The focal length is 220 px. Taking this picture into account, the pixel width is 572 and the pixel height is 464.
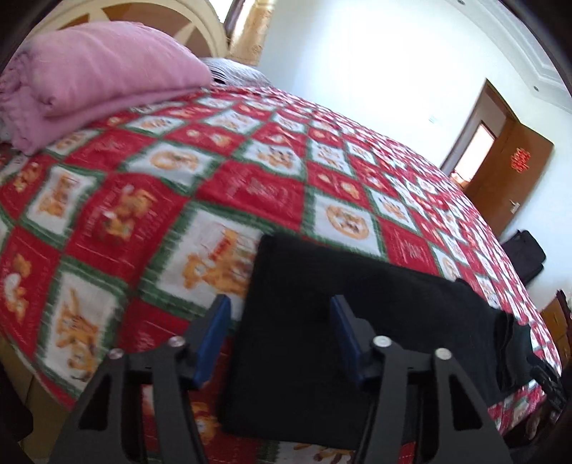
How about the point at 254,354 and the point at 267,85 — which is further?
the point at 267,85

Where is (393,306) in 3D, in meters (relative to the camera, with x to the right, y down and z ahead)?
(0.079, 0.044, 0.133)

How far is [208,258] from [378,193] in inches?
11.60

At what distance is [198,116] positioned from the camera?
12.61 inches

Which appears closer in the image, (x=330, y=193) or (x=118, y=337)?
(x=118, y=337)

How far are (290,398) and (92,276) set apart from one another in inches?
5.50

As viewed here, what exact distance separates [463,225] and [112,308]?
2.486 feet

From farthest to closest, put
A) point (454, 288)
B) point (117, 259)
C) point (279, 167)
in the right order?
point (279, 167) → point (454, 288) → point (117, 259)

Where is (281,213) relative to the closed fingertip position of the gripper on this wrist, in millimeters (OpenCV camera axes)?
(3, -62, 64)

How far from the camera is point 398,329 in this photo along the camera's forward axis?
0.417ft

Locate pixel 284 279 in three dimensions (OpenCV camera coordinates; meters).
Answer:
(0.003, 0.021, 0.124)

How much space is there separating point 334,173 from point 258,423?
0.321 m

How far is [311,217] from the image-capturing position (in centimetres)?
20.5

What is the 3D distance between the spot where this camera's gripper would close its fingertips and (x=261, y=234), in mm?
58

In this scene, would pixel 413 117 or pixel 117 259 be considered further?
pixel 413 117

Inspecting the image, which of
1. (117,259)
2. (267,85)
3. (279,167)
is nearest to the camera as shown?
(117,259)

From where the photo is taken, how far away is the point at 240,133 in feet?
1.015

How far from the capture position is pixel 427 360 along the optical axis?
60mm

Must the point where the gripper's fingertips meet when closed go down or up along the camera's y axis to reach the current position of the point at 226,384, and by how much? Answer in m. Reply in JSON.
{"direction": "down", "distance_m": 0.037}

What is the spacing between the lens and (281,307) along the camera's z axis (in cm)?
11.9

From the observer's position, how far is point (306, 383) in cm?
9.8

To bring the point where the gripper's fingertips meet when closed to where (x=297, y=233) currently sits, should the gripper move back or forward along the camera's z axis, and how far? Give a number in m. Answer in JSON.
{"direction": "forward", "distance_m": 0.052}

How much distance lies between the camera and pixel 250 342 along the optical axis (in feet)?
0.356

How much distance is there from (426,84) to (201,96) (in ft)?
7.987

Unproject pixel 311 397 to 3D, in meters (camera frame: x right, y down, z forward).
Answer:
(0.017, 0.080, 0.093)

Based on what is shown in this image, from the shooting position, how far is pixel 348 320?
0.286 feet

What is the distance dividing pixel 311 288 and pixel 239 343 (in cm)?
5.1
